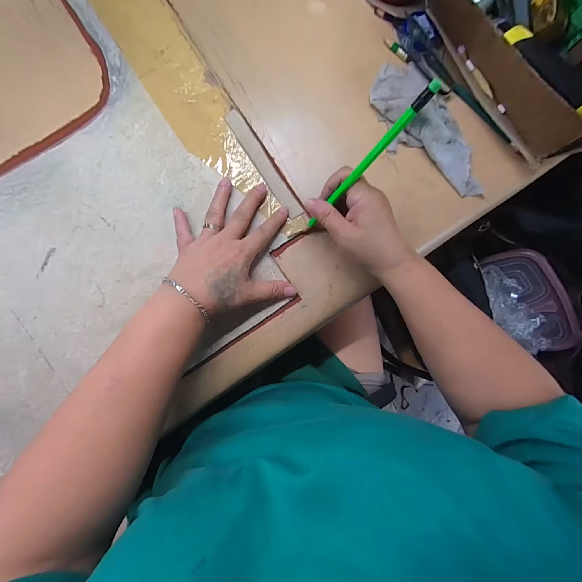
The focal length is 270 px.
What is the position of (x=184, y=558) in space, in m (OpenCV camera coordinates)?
(-0.048, 0.120, 0.123)

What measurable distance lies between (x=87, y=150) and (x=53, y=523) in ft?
1.040

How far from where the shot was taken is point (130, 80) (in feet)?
0.952

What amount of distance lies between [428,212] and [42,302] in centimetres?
42.7

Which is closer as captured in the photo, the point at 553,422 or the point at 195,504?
the point at 195,504

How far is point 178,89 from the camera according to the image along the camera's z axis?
294 mm

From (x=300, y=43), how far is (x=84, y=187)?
11.45 inches

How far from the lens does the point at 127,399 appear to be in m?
0.190

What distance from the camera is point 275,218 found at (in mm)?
293

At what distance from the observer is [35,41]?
0.949 feet

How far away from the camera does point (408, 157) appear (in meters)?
0.316

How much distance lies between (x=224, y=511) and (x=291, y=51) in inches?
16.88

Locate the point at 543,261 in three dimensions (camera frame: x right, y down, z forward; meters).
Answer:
(0.382, -0.045, 0.413)

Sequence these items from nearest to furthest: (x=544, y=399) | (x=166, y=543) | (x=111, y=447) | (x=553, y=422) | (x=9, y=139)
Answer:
(x=166, y=543)
(x=111, y=447)
(x=553, y=422)
(x=544, y=399)
(x=9, y=139)

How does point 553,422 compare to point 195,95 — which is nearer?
point 553,422

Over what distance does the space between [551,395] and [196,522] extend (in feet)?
0.916

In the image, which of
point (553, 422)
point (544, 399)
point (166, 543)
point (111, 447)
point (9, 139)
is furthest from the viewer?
point (9, 139)

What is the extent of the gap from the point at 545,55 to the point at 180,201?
0.424 m

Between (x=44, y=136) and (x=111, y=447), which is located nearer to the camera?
(x=111, y=447)

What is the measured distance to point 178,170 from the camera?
294 mm

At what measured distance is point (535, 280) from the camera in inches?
16.74

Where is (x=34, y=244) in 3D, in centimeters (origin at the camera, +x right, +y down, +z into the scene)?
(-26.4, -4.8, 28.1)

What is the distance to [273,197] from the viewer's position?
0.304m
